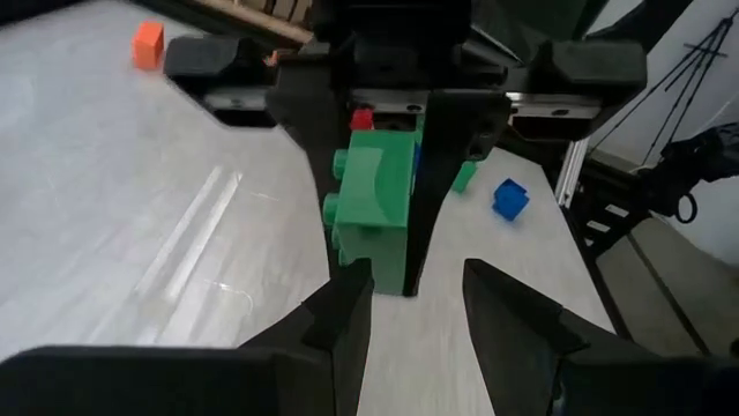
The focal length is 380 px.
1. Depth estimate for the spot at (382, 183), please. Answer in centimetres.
Estimated at 11.0 centimetres.
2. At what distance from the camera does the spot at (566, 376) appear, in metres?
Close to 0.055 metres.
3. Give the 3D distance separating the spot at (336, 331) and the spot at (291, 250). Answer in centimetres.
26.3 centimetres or so.
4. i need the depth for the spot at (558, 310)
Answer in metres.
Depth: 0.072 metres.
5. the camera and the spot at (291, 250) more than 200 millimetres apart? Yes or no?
Yes
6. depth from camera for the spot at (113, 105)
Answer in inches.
It's about 14.5 inches away.
